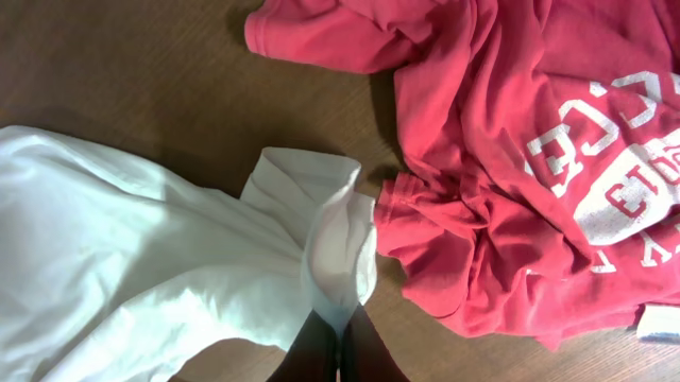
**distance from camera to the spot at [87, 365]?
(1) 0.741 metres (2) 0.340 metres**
2

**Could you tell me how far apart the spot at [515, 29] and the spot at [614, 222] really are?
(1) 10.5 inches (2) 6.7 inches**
2

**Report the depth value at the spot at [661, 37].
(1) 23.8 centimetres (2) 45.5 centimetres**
1

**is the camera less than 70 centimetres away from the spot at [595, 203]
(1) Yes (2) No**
1

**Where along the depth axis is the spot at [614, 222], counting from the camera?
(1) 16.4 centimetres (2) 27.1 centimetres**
2

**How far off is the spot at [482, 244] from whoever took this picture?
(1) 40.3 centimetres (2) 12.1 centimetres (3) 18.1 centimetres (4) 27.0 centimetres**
4

